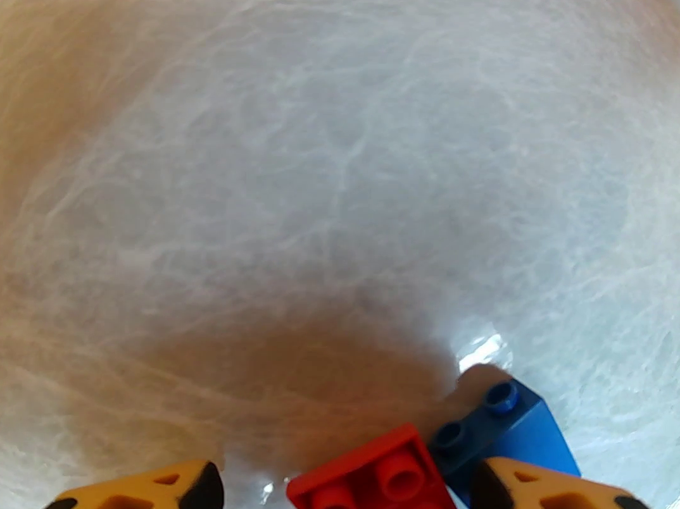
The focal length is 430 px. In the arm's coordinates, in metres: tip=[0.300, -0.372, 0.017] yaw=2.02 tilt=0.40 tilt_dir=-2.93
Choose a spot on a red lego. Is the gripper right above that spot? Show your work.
Red lego: pixel (380, 507)
Spot straight below the gripper: (313, 460)
Error right in the picture: about 0.015 m
Error up in the picture: about -0.011 m
Picture right, in the arm's axes = (cos(yaw), sin(yaw)) = (cos(2.02), sin(2.02)) = (-0.434, 0.901)
Picture up, in the arm's axes = (-sin(yaw), cos(yaw)) = (-0.901, -0.434)
Move = error right * picture right + error up * picture up = 0.015 * (-0.434, 0.901) + (-0.011) * (-0.901, -0.434) = (0.003, 0.018) m
Goal = tip + move = (0.300, -0.372) + (0.003, 0.018) = (0.303, -0.354) m
Distance to move = sqrt(0.003^2 + 0.018^2) = 0.018 m
Lined up (within 0.02 m)? 0.018 < 0.02, so yes
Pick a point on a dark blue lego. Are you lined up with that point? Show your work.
Dark blue lego: pixel (516, 426)
Spot straight below the gripper: (313, 460)
Error right in the picture: about 0.049 m
Error up in the picture: about 0.007 m
Picture right, in the arm's axes = (cos(yaw), sin(yaw)) = (cos(2.02), sin(2.02)) = (-0.434, 0.901)
Picture up, in the arm's axes = (-sin(yaw), cos(yaw)) = (-0.901, -0.434)
Move = error right * picture right + error up * picture up = 0.049 * (-0.434, 0.901) + 0.007 * (-0.901, -0.434) = (-0.028, 0.041) m
Goal = tip + move = (0.300, -0.372) + (-0.028, 0.041) = (0.272, -0.331) m
Distance to move = sqrt((-0.028)^2 + 0.041^2) = 0.050 m
Lined up (within 0.02 m)? 0.050 >= 0.02, so no
